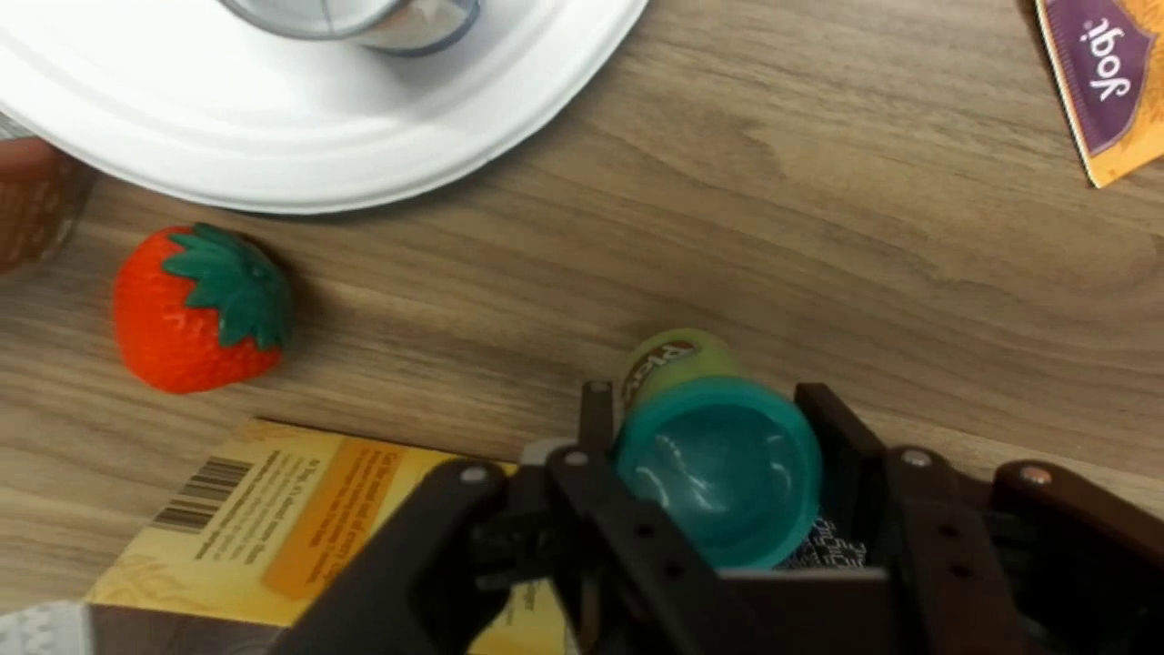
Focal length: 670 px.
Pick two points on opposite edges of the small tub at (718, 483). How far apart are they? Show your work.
True size ≈ 6.7 cm
Opposite edges: (625, 366), (808, 536)
Size in the image = √((808 − 625)² + (536 − 366)²) = 250 px
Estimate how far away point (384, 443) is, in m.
0.22
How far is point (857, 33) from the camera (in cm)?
17.9
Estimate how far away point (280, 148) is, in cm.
17.3
